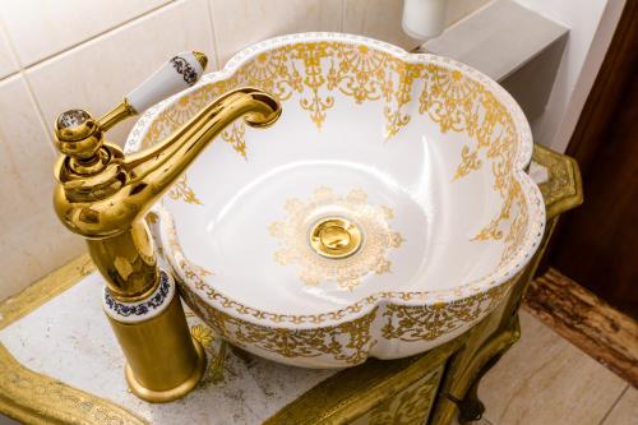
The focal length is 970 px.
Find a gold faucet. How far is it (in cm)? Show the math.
Position in the image: (123, 229)
Opposite edges: (135, 392), (148, 81)
Apparent span = √((148 - 135)² + (392 - 81)²) = 311 px
True span ≈ 28.0 cm
Depth = focal length × true span / apparent span = 970 × 28.0 / 311 = 87.3 cm
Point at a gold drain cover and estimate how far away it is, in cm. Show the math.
Position in the image: (336, 238)
Opposite edges: (309, 236), (361, 238)
Apparent span = √((361 - 309)² + (238 - 236)²) = 52 px
True span ≈ 6.0 cm
Depth = focal length × true span / apparent span = 970 × 6.0 / 52 = 111.9 cm
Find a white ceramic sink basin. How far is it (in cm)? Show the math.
Position in the image: (350, 202)
Opposite edges: (155, 229), (530, 179)
Apparent span = √((530 - 155)² + (229 - 179)²) = 378 px
True span ≈ 43.3 cm
Depth = focal length × true span / apparent span = 970 × 43.3 / 378 = 111.1 cm
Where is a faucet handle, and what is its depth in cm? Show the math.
Position in the image: (137, 101)
Opposite edges: (59, 149), (204, 56)
Apparent span = √((204 - 59)² + (149 - 56)²) = 172 px
True span ≈ 15.0 cm
Depth = focal length × true span / apparent span = 970 × 15.0 / 172 = 84.6 cm
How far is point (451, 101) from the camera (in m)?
1.138
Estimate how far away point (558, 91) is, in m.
1.551
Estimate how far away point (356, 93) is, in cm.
117.8
